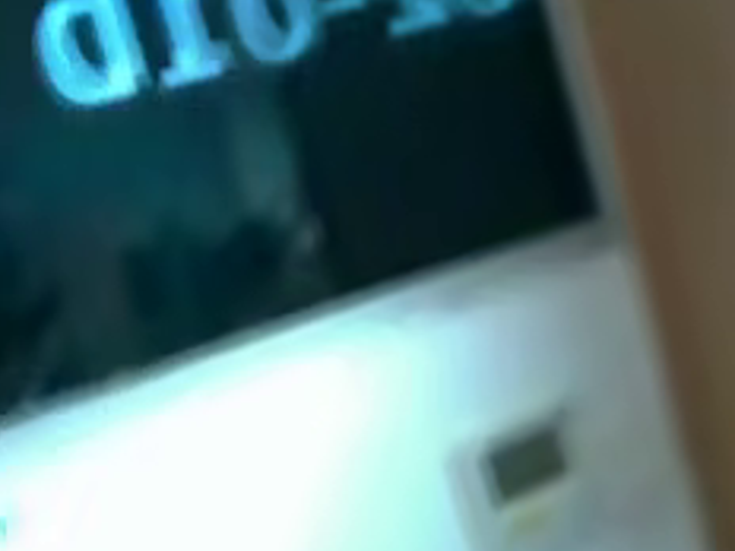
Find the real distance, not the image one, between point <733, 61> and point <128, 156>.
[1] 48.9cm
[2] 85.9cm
1
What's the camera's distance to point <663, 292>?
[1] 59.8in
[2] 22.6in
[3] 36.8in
3
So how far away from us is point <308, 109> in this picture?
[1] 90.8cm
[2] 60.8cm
1
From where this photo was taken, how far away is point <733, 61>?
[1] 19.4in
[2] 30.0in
2
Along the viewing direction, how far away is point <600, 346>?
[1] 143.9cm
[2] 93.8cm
2
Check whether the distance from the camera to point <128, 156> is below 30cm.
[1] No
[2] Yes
1
